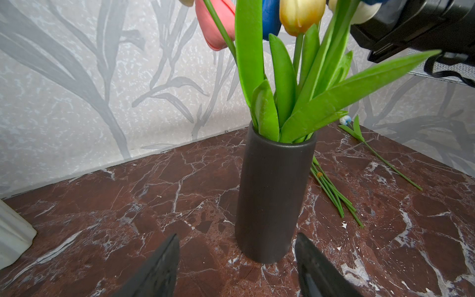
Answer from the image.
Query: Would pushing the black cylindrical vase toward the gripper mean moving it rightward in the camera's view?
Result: no
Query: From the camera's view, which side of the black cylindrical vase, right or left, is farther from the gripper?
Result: right
